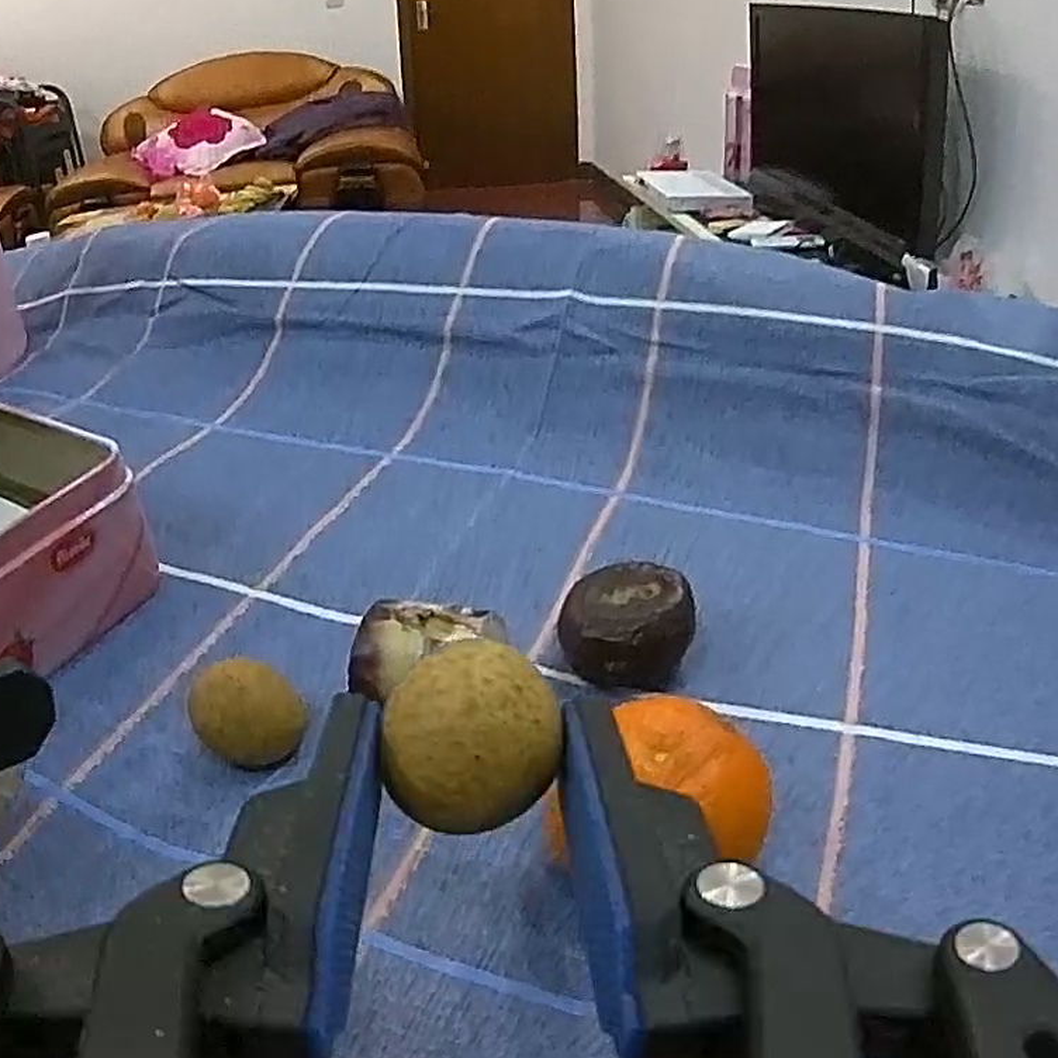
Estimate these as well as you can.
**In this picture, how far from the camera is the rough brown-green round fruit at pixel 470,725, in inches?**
4.3

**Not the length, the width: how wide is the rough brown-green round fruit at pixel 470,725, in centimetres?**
2.6

